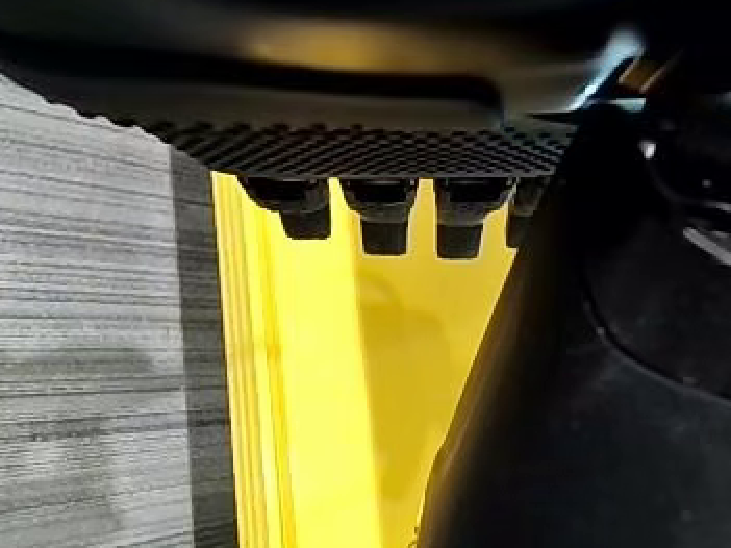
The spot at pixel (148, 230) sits 61 centimetres from the camera.
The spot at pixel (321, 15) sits 5 centimetres from the camera.
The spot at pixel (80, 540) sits 52 centimetres from the camera.
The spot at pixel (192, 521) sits 57 centimetres from the camera.
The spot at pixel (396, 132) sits 7 centimetres from the camera.
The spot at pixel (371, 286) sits 51 centimetres from the camera.
